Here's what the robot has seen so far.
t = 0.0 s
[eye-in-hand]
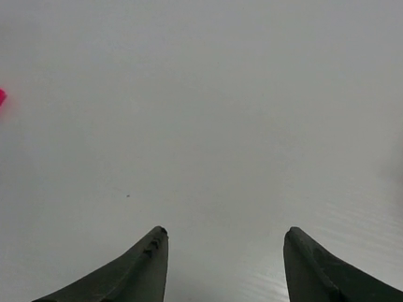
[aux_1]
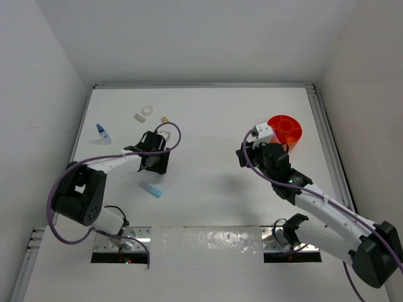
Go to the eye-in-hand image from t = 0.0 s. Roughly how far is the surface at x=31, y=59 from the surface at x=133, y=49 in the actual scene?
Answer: 115 millimetres.
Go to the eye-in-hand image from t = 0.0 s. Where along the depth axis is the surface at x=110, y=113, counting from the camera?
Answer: 380 millimetres.
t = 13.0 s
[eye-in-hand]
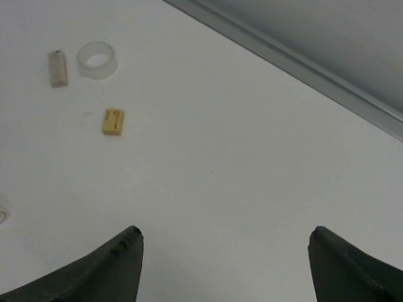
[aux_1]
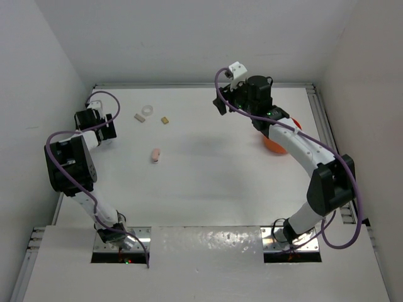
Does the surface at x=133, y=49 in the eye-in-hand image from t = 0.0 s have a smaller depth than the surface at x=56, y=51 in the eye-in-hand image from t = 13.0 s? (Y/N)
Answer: Y.
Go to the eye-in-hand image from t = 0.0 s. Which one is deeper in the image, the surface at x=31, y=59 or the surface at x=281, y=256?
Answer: The surface at x=31, y=59.
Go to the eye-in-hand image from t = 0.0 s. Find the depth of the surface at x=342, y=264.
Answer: 96 millimetres.
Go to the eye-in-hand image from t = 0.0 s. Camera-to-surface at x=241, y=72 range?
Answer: 376 millimetres.
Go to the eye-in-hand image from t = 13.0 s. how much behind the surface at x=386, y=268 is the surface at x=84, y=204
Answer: 341 millimetres.
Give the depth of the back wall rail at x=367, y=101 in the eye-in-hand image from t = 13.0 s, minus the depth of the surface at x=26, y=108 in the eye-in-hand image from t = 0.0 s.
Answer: 105 millimetres.
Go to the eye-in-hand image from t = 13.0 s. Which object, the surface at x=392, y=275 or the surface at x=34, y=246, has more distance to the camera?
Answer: The surface at x=34, y=246.
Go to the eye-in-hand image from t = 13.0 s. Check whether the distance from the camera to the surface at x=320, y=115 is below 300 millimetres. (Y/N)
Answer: N.
